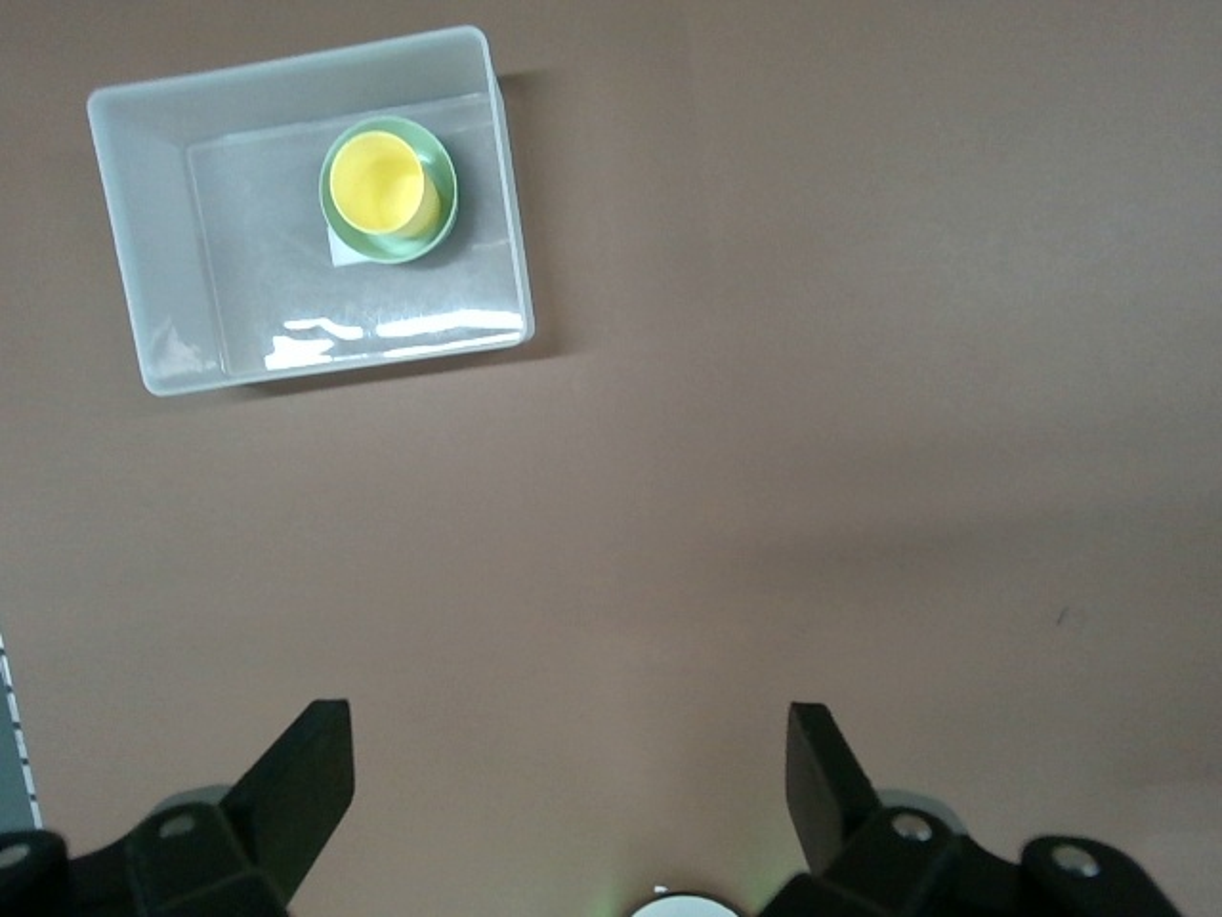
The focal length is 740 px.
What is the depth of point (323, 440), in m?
0.697
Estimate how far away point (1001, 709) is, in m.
0.691
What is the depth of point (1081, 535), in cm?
66.8
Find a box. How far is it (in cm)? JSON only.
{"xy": [306, 207], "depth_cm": 67.4}
